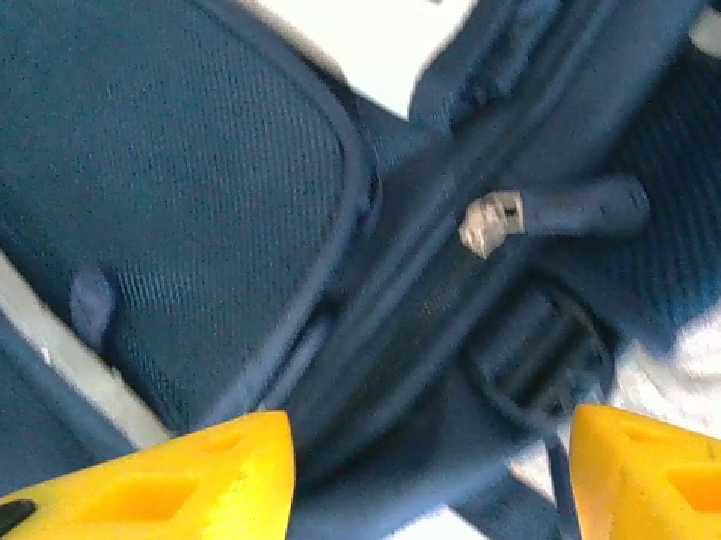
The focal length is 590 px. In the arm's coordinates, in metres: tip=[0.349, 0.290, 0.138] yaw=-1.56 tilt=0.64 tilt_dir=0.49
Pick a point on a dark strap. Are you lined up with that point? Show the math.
Dark strap: pixel (509, 512)
Going straight down, the gripper lands at: (501, 383)
Error right in the picture ≈ -0.014 m
Error up in the picture ≈ -0.056 m
Picture right, in the arm's axes = (cos(yaw), sin(yaw)) = (cos(-1.56), sin(-1.56)) = (0.011, -1.000)
Picture up, in the arm's axes = (-sin(yaw), cos(yaw)) = (1.000, 0.011)
Move = error right × picture right + error up × picture up = -0.014 × (0.011, -1.000) + (-0.056) × (1.000, 0.011) = (-0.056, 0.013) m
Goal = tip + move = (0.349, 0.290) + (-0.056, 0.013) = (0.293, 0.303) m
Length of the move = √((-0.056)² + 0.013²) = 0.057 m
Lined up (within 0.02 m)? 0.057 ≥ 0.02, so no
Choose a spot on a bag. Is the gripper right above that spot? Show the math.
Bag: pixel (349, 192)
Going straight down, the gripper lands at: (501, 383)
Error right in the picture ≈ -0.035 m
Error up in the picture ≈ 0.047 m
Picture right, in the arm's axes = (cos(yaw), sin(yaw)) = (cos(-1.56), sin(-1.56)) = (0.011, -1.000)
Picture up, in the arm's axes = (-sin(yaw), cos(yaw)) = (1.000, 0.011)
Move = error right × picture right + error up × picture up = -0.035 × (0.011, -1.000) + 0.047 × (1.000, 0.011) = (0.047, 0.036) m
Goal = tip + move = (0.349, 0.290) + (0.047, 0.036) = (0.396, 0.326) m
Length of the move = √(0.047² + 0.036²) = 0.059 m
Lined up (within 0.02 m)? 0.059 ≥ 0.02, so no
